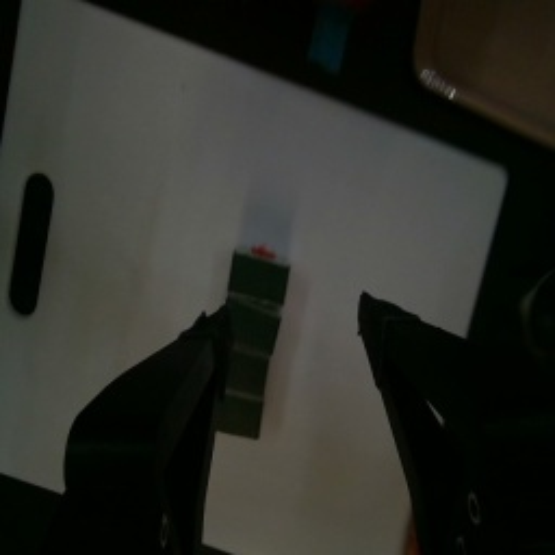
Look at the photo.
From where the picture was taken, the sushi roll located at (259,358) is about 27.1 cm away.
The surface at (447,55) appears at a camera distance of 27.6 cm.
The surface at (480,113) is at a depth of 27.9 cm.
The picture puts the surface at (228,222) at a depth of 28.8 cm.
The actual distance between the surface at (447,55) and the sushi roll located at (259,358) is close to 24.2 cm.
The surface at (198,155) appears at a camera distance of 28.4 cm.
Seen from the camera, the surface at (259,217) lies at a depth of 28.7 cm.
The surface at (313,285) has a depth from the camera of 29.1 cm.
